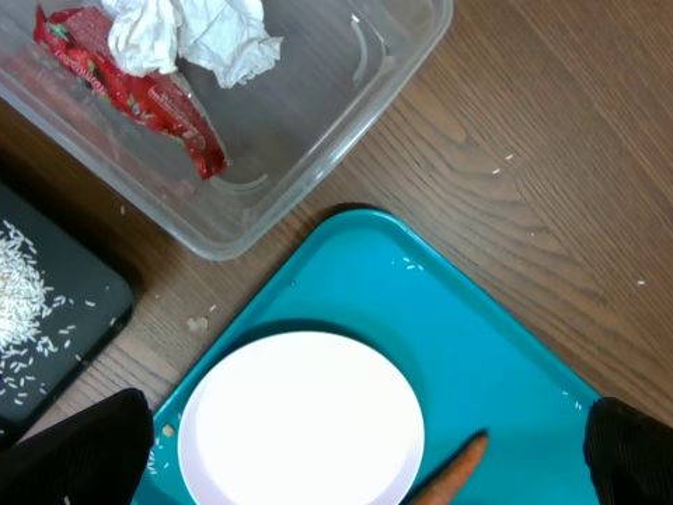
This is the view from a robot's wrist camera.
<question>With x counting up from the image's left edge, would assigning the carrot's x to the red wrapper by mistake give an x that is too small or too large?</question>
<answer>Too large</answer>
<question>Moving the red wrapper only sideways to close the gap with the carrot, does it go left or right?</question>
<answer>Right</answer>
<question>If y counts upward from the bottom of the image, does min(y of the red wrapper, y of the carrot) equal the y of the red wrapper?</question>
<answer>No</answer>
